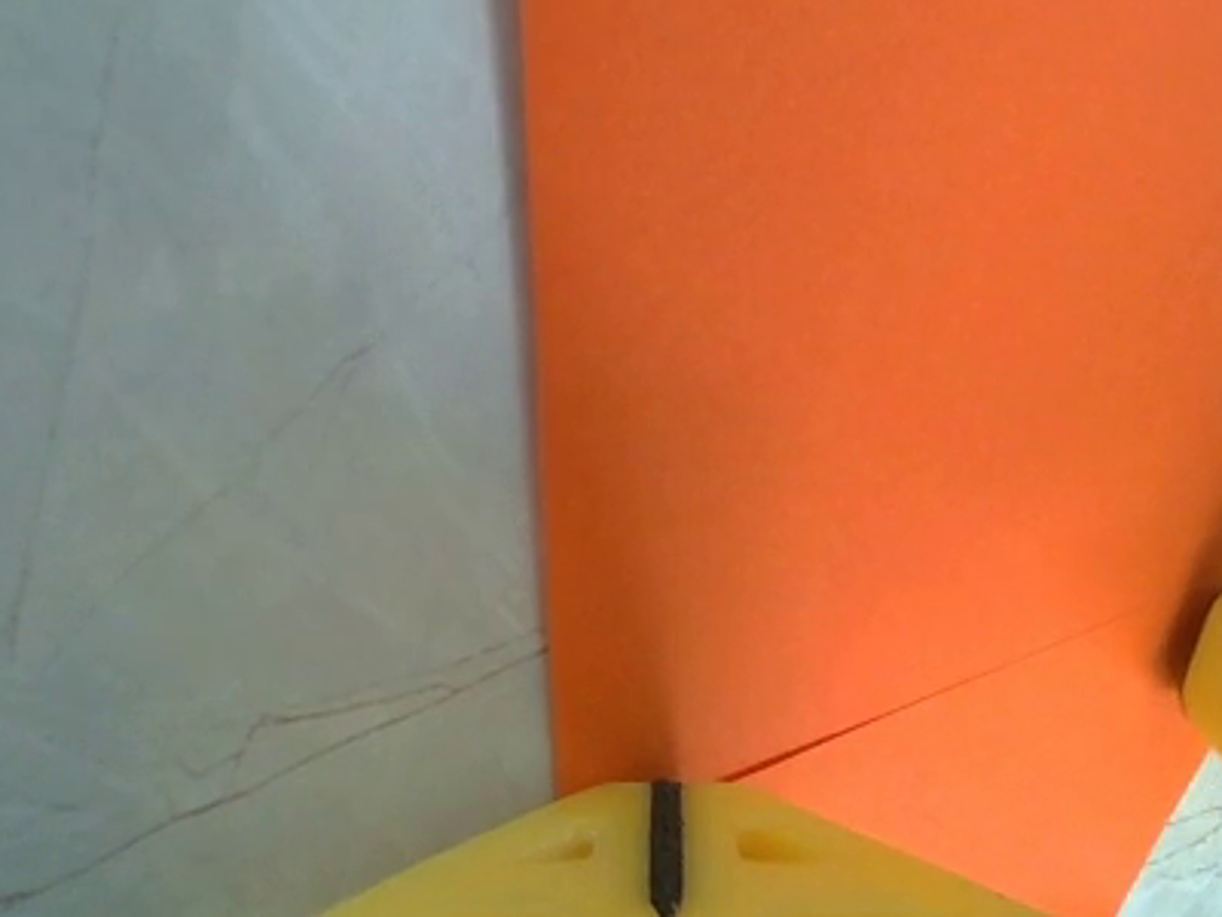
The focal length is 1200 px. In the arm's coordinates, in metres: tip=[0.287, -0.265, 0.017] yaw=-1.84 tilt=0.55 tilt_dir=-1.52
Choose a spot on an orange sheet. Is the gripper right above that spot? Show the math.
Orange sheet: at (991, 10)
Spot straight below the gripper: (656, 837)
Error right in the picture ≈ 0.028 m
Error up in the picture ≈ 0.062 m
Picture right, in the arm's axes = (cos(yaw), sin(yaw)) = (cos(-1.84), sin(-1.84)) = (-0.266, -0.964)
Picture up, in the arm's axes = (-sin(yaw), cos(yaw)) = (0.964, -0.266)
Move = error right × picture right + error up × picture up = 0.028 × (-0.266, -0.964) + 0.062 × (0.964, -0.266) = (0.052, -0.043) m
New position = tip + move = (0.287, -0.265) + (0.052, -0.043) = (0.339, -0.308) m
Length of the move = √(0.052² + (-0.043)²) = 0.067 m
Lined up (within 0.02 m)? 0.067 ≥ 0.02, so no
